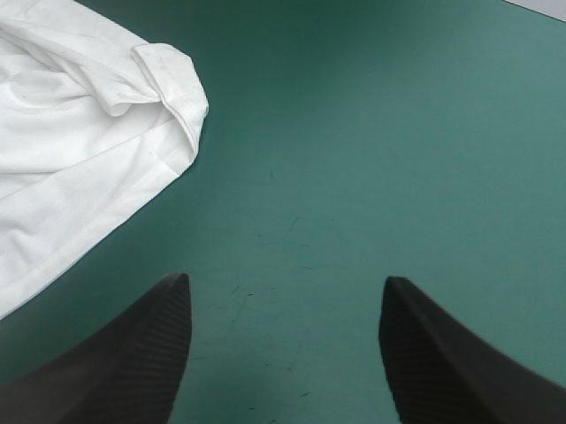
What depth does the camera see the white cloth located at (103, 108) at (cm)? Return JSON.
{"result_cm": 44.3}
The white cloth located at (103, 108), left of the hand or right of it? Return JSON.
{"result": "left"}
